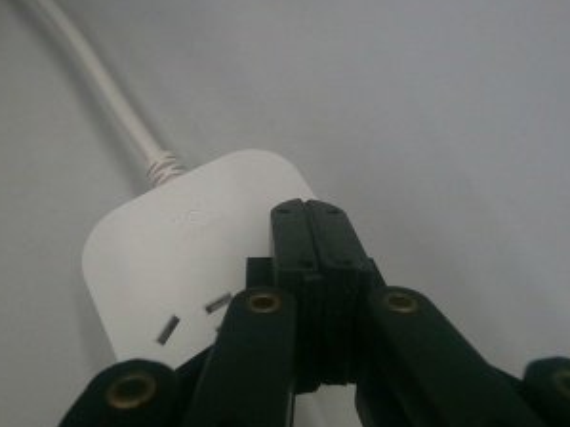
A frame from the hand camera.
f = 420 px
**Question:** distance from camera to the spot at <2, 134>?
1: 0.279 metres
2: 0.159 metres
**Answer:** 2: 0.159 metres

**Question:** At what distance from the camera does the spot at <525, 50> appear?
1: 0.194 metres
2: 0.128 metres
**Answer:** 1: 0.194 metres

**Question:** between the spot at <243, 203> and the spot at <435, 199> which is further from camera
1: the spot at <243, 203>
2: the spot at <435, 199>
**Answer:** 2: the spot at <435, 199>

